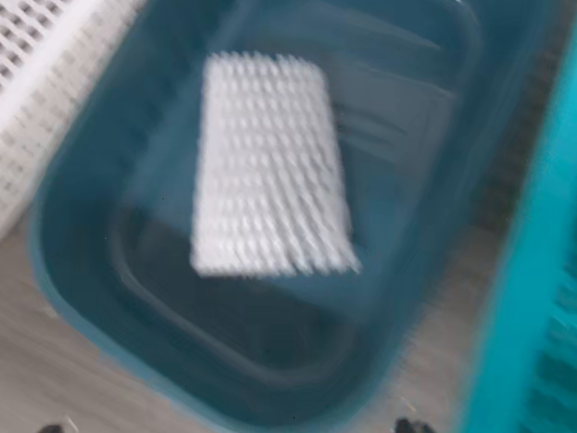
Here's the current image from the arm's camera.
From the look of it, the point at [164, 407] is 267 millimetres from the camera.
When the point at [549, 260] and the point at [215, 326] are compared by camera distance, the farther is the point at [215, 326].
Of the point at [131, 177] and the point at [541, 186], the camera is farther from the point at [131, 177].
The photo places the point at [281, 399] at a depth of 251 millimetres.
